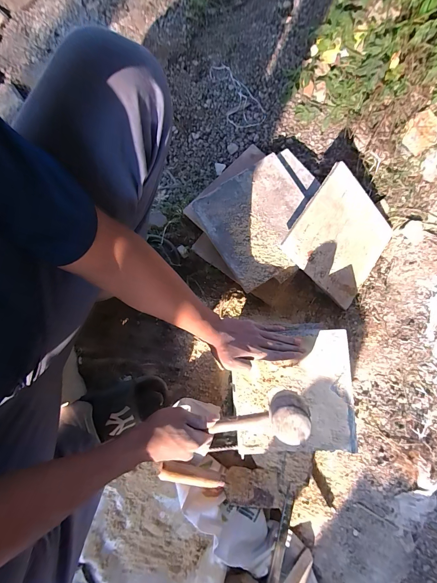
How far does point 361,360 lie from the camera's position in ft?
2.255

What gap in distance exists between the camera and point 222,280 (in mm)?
704

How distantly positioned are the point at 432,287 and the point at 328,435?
1.564 ft

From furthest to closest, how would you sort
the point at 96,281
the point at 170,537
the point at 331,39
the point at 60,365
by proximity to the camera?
1. the point at 331,39
2. the point at 170,537
3. the point at 60,365
4. the point at 96,281

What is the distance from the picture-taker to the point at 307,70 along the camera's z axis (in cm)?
71.4

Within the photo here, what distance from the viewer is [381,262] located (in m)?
0.722

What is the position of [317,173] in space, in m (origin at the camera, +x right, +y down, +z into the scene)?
(0.263, -0.314, 0.739)

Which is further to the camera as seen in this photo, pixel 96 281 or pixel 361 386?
pixel 361 386

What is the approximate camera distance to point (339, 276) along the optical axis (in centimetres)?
66.9

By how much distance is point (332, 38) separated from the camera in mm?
727

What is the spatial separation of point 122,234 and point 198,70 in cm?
68.5

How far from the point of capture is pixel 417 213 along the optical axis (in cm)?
73.2

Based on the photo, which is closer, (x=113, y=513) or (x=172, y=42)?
(x=113, y=513)

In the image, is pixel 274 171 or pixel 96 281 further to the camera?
pixel 274 171

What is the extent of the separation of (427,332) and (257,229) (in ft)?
1.639

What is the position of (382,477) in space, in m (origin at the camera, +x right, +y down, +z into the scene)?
(0.380, 0.433, 0.645)

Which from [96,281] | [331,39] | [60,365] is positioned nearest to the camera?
[96,281]

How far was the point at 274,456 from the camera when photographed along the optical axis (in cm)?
62.5

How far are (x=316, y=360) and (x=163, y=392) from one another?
33.1 cm

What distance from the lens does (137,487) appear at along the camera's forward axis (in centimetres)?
64.0

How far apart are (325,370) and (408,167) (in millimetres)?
594

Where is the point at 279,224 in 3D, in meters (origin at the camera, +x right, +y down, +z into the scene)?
(0.145, -0.158, 0.654)

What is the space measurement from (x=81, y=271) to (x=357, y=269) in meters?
0.617
